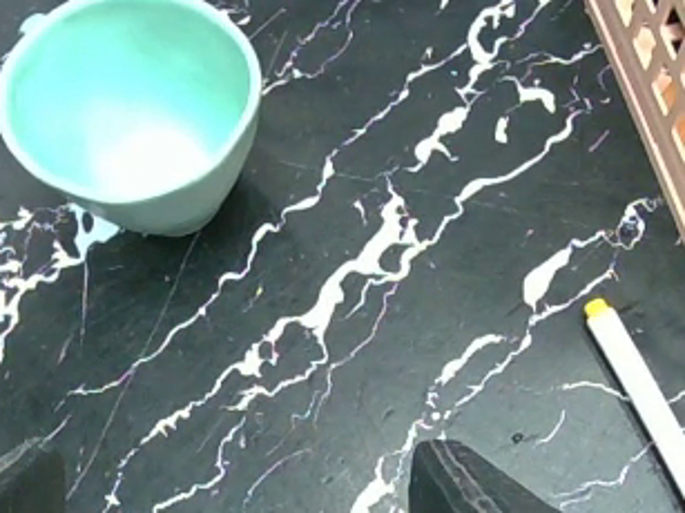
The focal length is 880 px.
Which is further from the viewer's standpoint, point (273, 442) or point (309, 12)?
point (309, 12)

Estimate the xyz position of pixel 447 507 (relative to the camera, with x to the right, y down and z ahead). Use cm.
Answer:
(1.5, 3.6, 12.3)

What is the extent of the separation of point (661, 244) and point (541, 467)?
0.093 m

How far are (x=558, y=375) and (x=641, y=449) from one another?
3.6 cm

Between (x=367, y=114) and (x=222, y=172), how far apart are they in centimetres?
8.7

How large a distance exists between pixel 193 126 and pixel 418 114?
0.089 metres

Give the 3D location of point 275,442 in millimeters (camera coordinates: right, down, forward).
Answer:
(-23, 65, 300)

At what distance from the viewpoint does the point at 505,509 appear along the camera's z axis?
4.15 inches

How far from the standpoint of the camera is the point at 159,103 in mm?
346

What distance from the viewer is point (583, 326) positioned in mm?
309

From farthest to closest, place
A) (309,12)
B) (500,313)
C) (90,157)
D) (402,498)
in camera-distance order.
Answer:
(309,12)
(90,157)
(500,313)
(402,498)

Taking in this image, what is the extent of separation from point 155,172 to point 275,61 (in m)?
0.072

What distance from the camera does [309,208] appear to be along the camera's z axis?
0.342 meters

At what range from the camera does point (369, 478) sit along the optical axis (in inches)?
11.45

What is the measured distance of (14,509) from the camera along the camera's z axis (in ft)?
0.376

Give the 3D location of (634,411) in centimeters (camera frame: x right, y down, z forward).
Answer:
(9.7, 5.2, 29.3)

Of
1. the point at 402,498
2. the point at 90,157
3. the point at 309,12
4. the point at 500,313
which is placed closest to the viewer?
the point at 402,498

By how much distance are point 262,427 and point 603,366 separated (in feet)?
0.389

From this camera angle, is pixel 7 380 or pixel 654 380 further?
pixel 7 380

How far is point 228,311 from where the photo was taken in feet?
1.067

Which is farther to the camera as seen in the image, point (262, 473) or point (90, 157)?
point (90, 157)

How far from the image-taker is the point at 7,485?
0.112m

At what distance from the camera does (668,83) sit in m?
0.323
